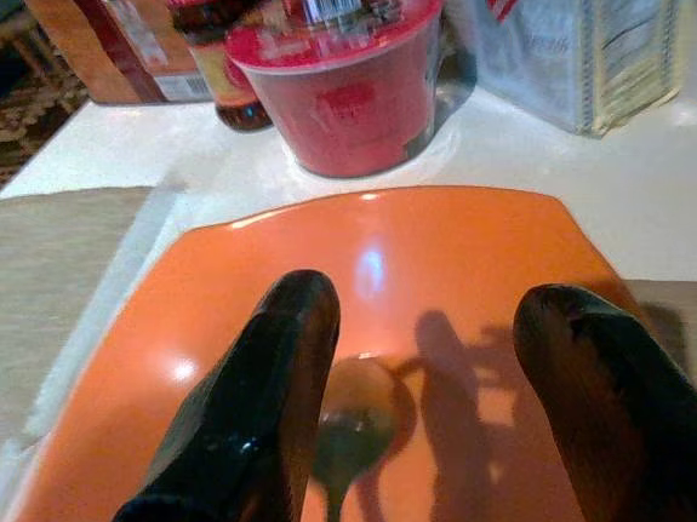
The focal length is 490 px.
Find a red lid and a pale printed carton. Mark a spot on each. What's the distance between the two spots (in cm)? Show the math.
Red lid: pixel (418, 7), depth ≈ 25.3 cm
Pale printed carton: pixel (594, 47), depth ≈ 22.3 cm
Offset across the image ≈ 8.5 cm
Depth offset = 25.3 − 22.3 = 3.0 cm
Distance = √(offset across the image² + depth offset²) = √(8.5² + 3.0²) = 9.0 cm
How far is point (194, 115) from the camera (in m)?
0.415
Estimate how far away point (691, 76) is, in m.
0.278
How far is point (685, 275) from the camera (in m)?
0.207
